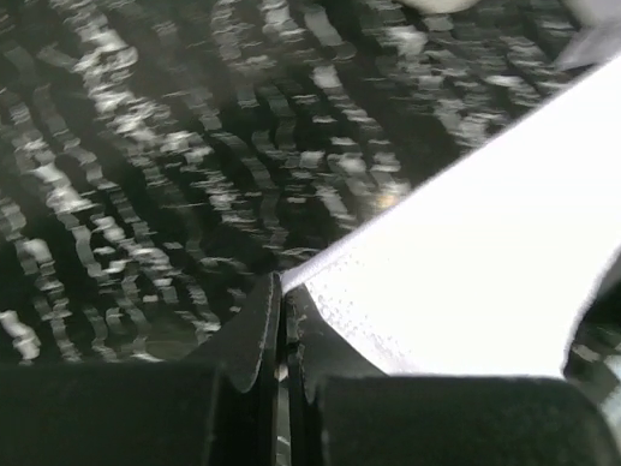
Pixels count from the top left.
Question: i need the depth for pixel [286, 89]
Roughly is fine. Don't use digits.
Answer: Five hundred forty-three millimetres

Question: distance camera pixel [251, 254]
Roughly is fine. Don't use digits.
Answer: Five hundred four millimetres

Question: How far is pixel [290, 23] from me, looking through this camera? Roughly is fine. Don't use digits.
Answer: Five hundred fifty-eight millimetres

